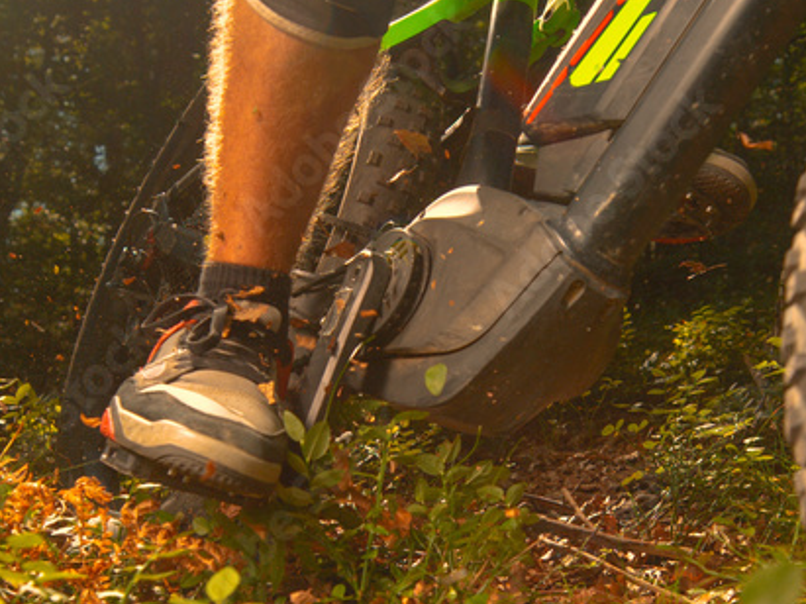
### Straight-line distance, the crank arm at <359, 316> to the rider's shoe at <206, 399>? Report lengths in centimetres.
approximately 13.0 centimetres

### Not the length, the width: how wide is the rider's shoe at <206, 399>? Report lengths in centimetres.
approximately 12.0 centimetres

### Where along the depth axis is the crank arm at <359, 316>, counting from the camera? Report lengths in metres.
approximately 0.760 metres

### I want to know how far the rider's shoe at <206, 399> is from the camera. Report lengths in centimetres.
approximately 74.6 centimetres

